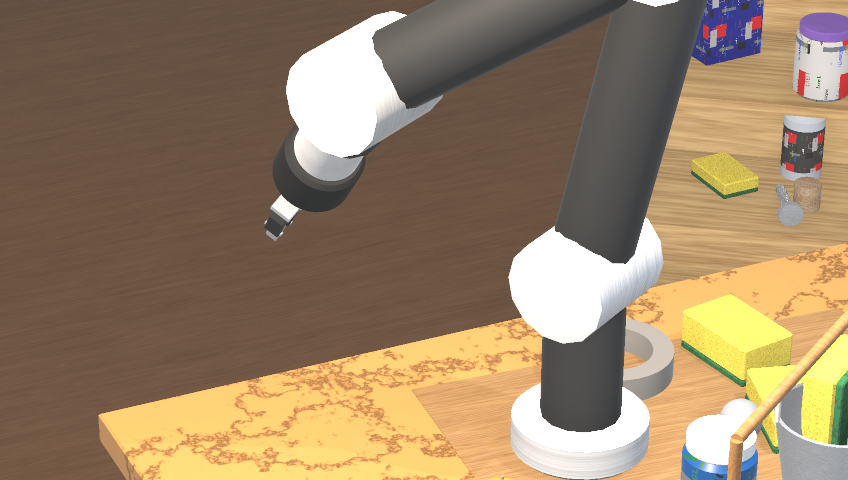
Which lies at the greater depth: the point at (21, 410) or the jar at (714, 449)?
point at (21, 410)
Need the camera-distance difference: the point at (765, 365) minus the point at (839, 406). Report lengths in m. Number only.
0.54
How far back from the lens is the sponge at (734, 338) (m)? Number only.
2.45
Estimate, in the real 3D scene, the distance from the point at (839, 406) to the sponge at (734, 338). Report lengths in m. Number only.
0.54
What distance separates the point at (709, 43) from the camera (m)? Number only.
4.11
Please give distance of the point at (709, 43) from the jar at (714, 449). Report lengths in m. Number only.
2.02
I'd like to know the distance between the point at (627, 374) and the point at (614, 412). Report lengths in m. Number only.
0.10
